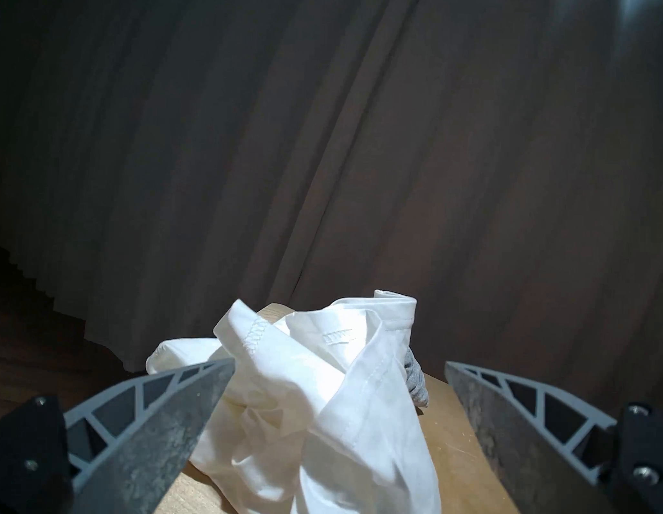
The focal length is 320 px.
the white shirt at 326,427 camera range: 13.4 cm.
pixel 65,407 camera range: 86.6 cm.
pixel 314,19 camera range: 95.7 cm.
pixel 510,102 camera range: 86.2 cm.
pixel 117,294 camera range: 117.3 cm.
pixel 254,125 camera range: 101.3 cm.
